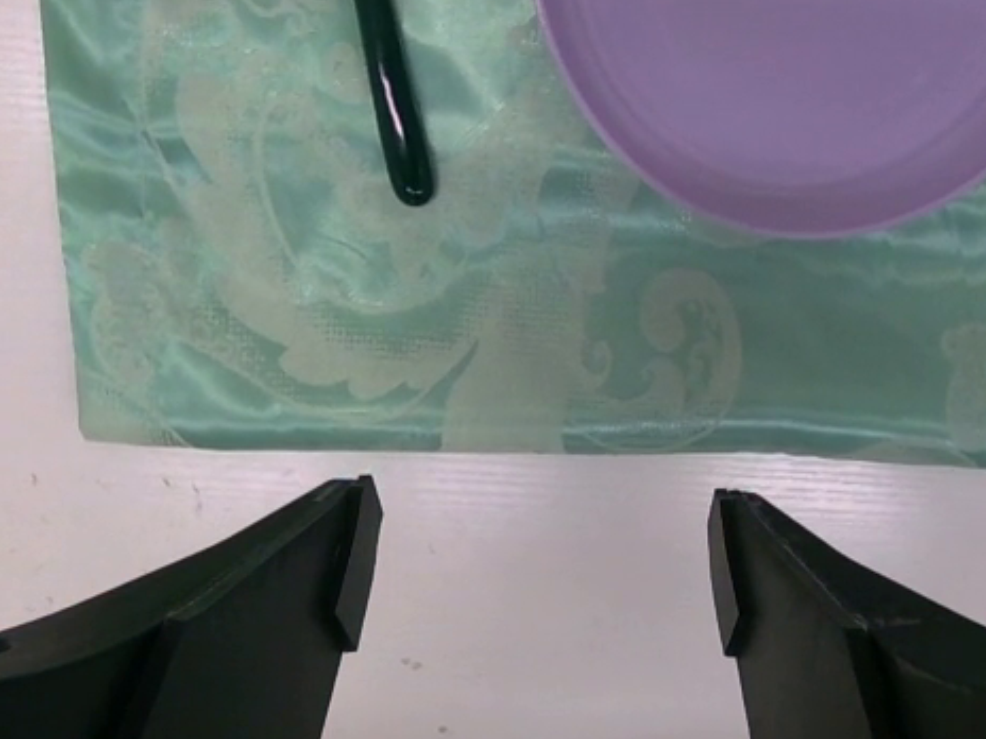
* **camera depth of the plate at <827, 64>:** 11.4 inches
* **fingertip-to-plate at <827, 64> lateral offset:** 3.7 inches right
